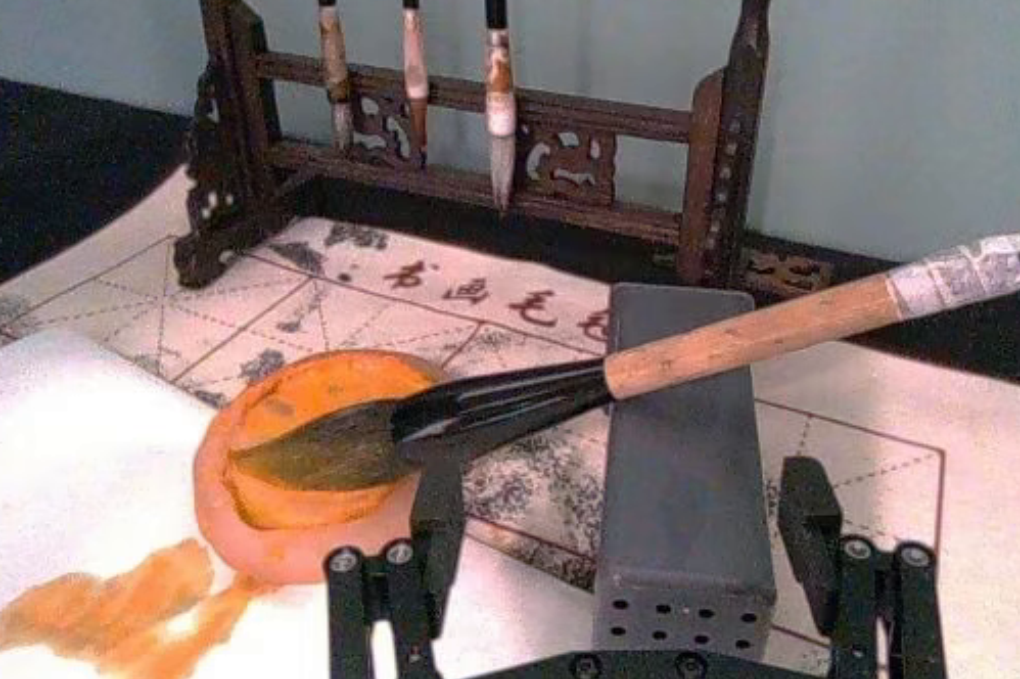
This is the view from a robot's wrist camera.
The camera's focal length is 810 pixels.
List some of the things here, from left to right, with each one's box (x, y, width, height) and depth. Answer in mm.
1. orange paint dish: [194, 350, 248, 235], 255 mm
2. gray rectangular box: [595, 284, 182, 375], 197 mm

